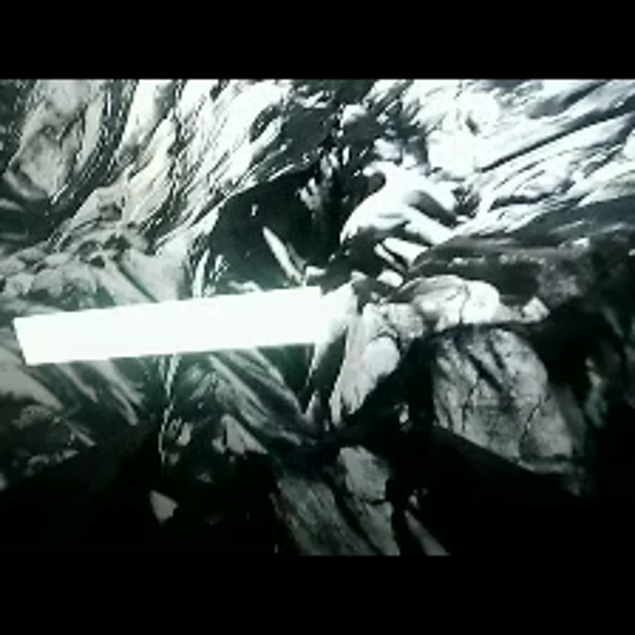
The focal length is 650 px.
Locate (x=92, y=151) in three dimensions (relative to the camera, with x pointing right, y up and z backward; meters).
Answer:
(-0.097, 0.105, -0.342)

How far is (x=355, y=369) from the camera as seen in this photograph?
33.3 centimetres

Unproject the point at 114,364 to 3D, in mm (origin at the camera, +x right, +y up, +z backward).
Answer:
(-93, -7, -371)

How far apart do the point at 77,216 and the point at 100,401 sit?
106mm

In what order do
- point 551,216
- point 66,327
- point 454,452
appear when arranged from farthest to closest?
point 66,327, point 551,216, point 454,452

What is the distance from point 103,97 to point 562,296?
0.245 metres

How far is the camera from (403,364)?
0.326m

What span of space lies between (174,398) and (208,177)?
12.3 centimetres

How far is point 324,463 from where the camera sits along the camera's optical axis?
0.353m

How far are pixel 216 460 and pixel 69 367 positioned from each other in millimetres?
102

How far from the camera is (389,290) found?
12.53 inches

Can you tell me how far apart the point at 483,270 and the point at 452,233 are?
0.023m

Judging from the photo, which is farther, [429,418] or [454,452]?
[429,418]

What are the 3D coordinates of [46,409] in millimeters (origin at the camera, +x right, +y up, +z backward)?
(-139, -35, -393)

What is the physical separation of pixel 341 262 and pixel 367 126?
6.4 cm

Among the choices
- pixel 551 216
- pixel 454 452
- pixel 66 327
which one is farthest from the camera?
pixel 66 327

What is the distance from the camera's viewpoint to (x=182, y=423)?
0.369 metres

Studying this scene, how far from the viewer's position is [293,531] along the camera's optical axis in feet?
1.216

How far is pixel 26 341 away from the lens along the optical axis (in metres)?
0.383

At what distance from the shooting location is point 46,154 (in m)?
0.349

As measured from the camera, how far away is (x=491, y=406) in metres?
0.320

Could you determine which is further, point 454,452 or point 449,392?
point 449,392
